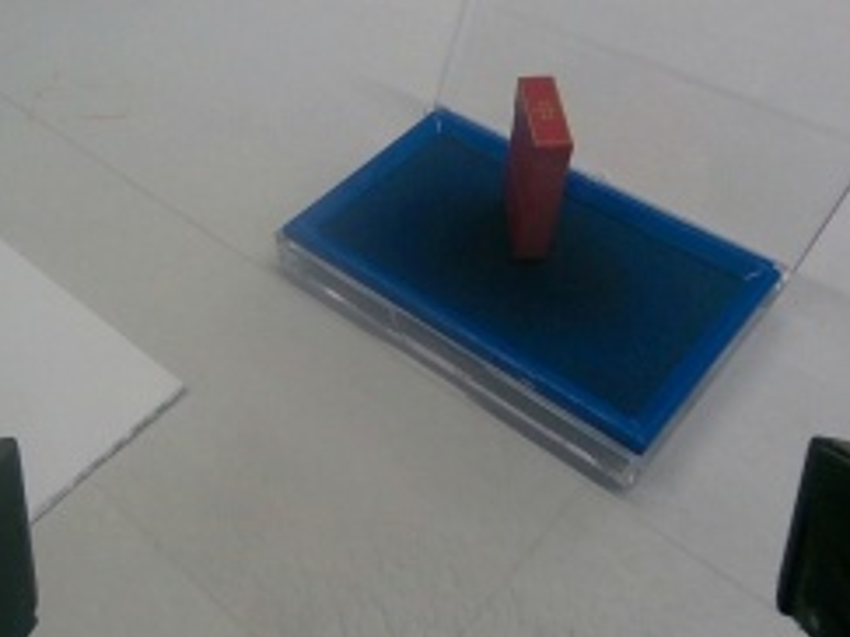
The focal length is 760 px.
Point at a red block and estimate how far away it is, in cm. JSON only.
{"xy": [540, 155], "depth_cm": 20.5}
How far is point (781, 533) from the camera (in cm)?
20.0
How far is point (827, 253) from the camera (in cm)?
25.3
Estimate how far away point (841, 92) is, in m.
0.215
